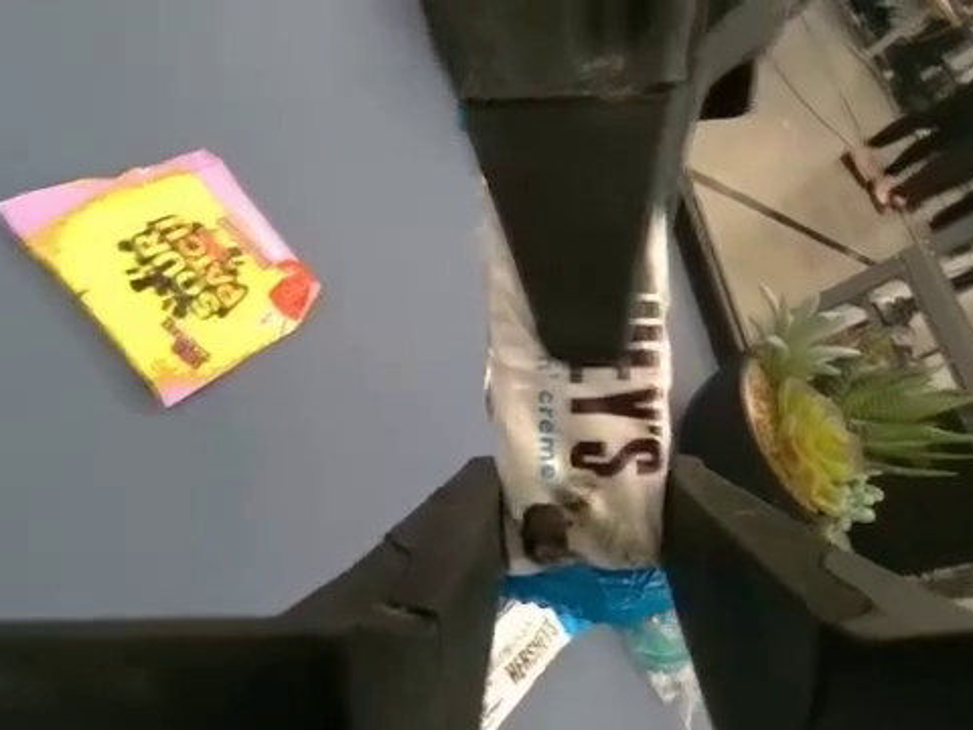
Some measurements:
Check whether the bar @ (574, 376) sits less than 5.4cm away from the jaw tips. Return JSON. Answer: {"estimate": true}
